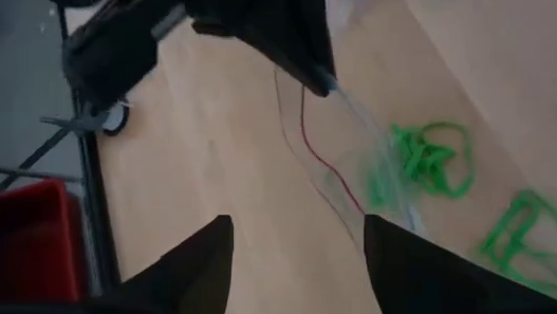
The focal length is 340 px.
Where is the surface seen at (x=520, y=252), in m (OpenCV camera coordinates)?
(0.184, 0.072, 0.258)

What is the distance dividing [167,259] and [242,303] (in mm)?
321

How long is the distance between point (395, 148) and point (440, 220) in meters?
0.07

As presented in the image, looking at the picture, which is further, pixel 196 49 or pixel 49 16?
pixel 49 16

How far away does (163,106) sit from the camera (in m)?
0.48

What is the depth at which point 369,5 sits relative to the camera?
35.9 centimetres

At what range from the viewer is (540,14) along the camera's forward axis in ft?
0.93

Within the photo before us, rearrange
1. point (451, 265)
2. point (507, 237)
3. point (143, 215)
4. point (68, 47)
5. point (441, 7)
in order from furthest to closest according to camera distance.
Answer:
point (143, 215)
point (441, 7)
point (507, 237)
point (68, 47)
point (451, 265)

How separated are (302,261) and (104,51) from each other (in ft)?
0.91

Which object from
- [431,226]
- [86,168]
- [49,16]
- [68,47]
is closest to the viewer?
[68,47]

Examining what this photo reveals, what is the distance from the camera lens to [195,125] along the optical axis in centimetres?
44.7

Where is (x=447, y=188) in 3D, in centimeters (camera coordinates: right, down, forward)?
(14.3, 2.7, 28.9)

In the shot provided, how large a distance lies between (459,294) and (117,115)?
0.53 m

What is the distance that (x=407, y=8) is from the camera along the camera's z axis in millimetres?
338

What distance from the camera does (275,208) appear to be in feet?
1.20

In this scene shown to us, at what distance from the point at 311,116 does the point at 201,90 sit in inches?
6.60

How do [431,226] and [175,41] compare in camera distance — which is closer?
[431,226]

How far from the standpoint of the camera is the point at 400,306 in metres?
0.08

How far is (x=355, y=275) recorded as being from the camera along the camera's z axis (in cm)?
31.3

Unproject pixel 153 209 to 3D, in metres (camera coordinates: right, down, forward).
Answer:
(-0.168, 0.071, 0.455)

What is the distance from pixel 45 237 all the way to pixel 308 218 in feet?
4.20

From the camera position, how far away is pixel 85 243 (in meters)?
1.19

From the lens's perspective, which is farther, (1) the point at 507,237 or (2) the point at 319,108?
(2) the point at 319,108
